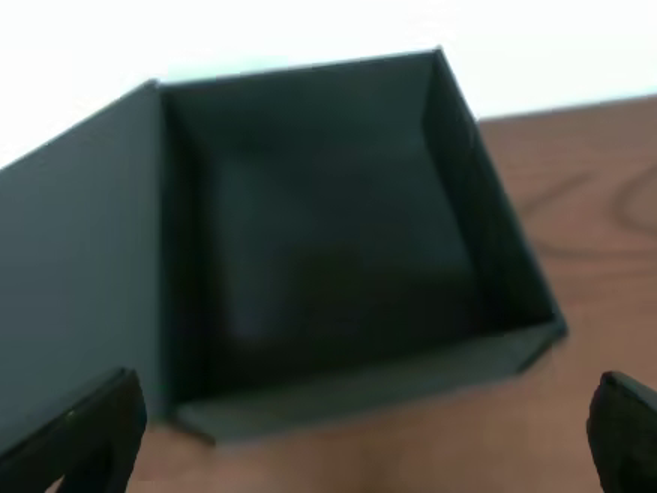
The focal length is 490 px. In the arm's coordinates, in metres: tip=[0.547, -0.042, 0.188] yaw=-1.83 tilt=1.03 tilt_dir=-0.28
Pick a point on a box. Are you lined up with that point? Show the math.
Box: at (251, 243)
Spot straight below the gripper: (348, 485)
Offset right in the picture ~ -0.070 m
Offset up in the picture ~ 0.147 m
Picture right, in the arm's axes = (cos(yaw), sin(yaw)) = (cos(-1.83), sin(-1.83)) = (-0.256, -0.967)
Picture up, in the arm's axes = (-sin(yaw), cos(yaw)) = (0.967, -0.256)
Move = offset right * picture right + offset up * picture up = -0.070 * (-0.256, -0.967) + 0.147 * (0.967, -0.256) = (0.160, 0.030) m
Target = tip + move = (0.547, -0.042) + (0.160, 0.030) = (0.707, -0.012) m
Length of the move = sqrt(0.160**2 + 0.030**2) = 0.163 m
Lined up (within 0.02 m)? 0.163 >= 0.02, so no
